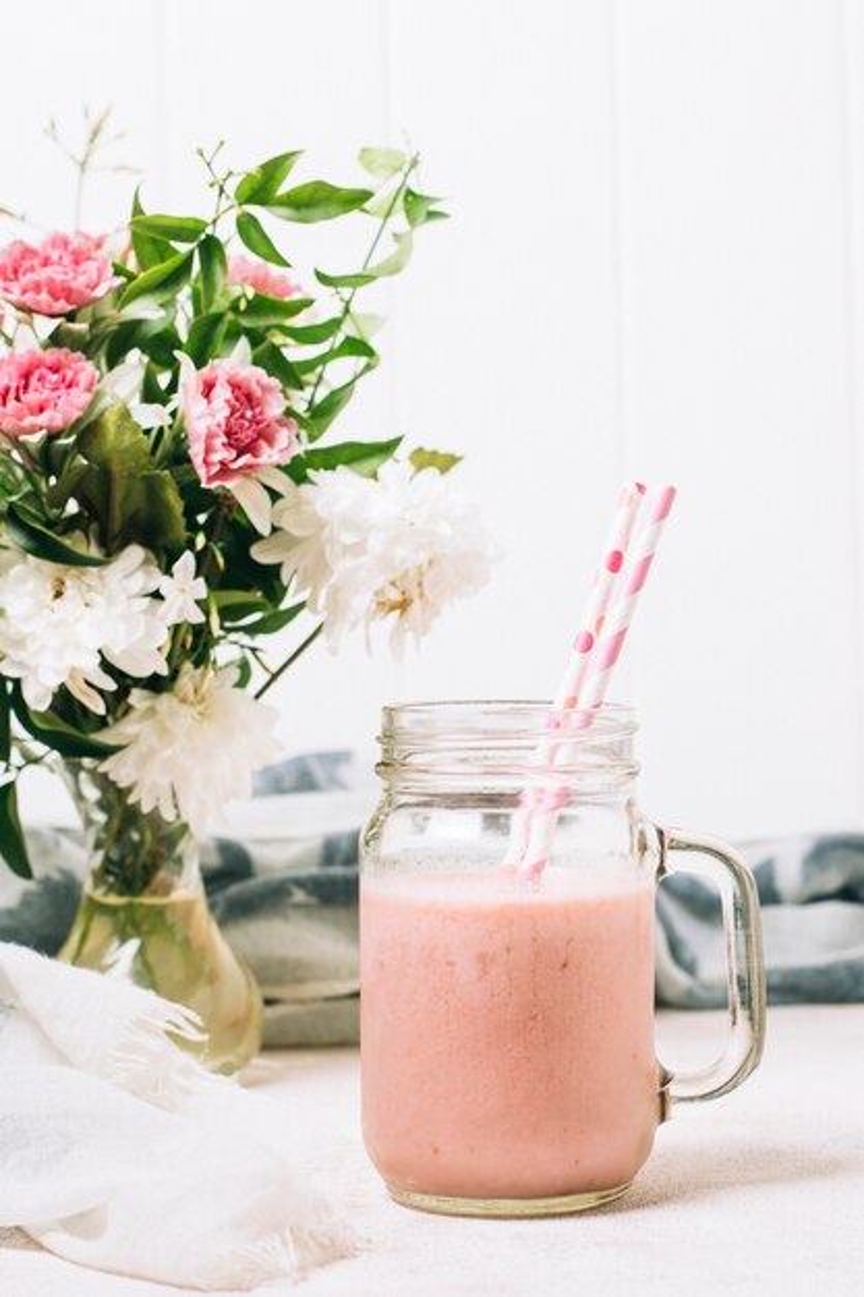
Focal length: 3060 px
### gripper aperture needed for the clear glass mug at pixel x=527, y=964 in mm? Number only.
105

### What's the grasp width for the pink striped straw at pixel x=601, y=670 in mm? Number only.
6

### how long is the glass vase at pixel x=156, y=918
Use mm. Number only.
109

